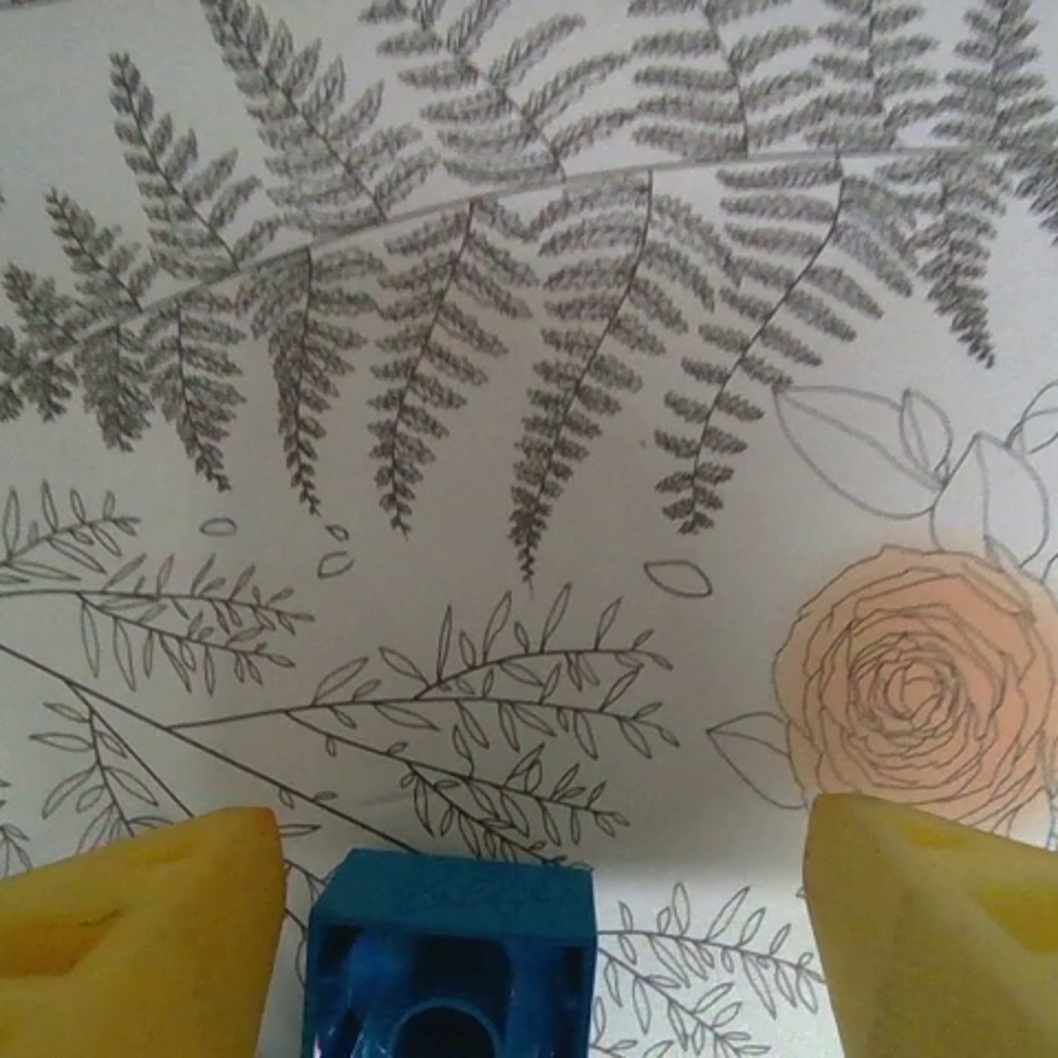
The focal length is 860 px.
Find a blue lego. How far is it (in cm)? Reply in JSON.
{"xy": [444, 957], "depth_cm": 9.9}
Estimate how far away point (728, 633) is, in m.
0.115
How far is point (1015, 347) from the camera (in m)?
0.114
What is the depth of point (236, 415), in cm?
11.8
